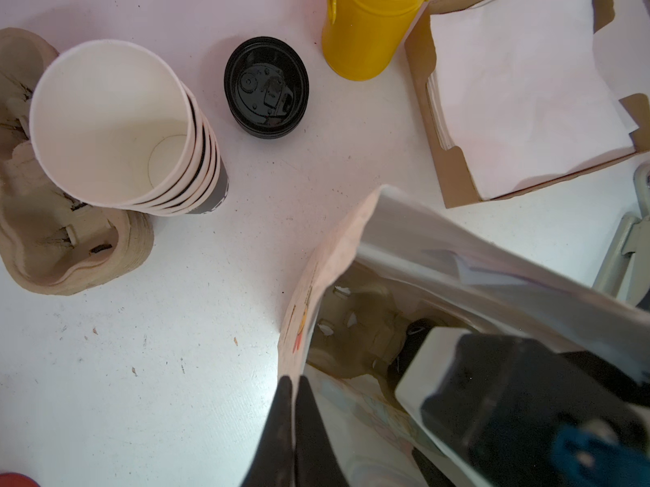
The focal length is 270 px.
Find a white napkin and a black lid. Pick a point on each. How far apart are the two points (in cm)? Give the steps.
White napkin: at (527, 102), depth ≈ 31.0 cm
Black lid: at (267, 82), depth ≈ 30.6 cm
Gap in the image plane ≈ 29.6 cm
Depth gap = 31.0 - 30.6 = 0.4 cm
Straight-line distance = √(gap in the image plane² + depth gap²) = √(29.6² + 0.4²) = 29.6 cm
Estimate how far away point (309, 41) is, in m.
0.339
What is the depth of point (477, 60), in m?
0.308
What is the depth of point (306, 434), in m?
0.068
